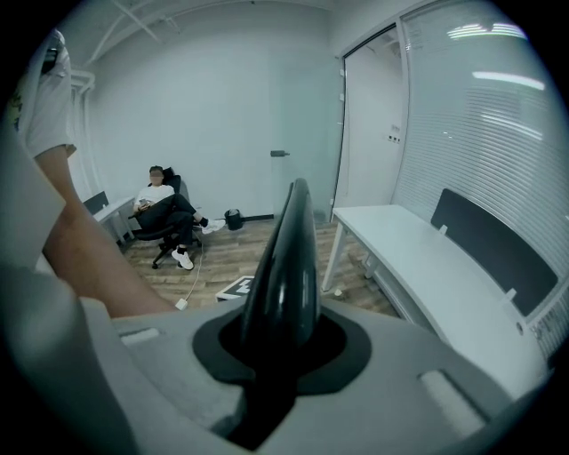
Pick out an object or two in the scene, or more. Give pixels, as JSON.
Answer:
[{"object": "office chair", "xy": [156, 234]}]

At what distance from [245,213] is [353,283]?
65.15 inches

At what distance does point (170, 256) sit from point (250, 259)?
3.584ft

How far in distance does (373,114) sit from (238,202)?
8.218ft

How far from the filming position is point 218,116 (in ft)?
4.029

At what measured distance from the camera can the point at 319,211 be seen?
193.8cm

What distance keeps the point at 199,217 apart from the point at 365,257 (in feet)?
5.959

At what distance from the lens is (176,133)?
1.215 meters

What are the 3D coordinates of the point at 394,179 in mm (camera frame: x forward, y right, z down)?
(2101, 2122, -930)

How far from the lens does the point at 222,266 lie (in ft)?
4.350

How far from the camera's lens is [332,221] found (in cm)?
206.9

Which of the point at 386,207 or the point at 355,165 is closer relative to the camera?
the point at 386,207

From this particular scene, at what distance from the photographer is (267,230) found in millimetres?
1887

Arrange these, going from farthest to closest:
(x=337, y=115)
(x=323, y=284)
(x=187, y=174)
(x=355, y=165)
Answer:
(x=355, y=165) → (x=187, y=174) → (x=337, y=115) → (x=323, y=284)

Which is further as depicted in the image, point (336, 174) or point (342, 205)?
point (342, 205)

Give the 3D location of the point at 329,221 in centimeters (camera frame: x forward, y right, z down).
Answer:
(204.5, 69.6, -8.0)

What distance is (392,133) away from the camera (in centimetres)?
166.8

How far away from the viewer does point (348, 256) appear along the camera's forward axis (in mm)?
1431
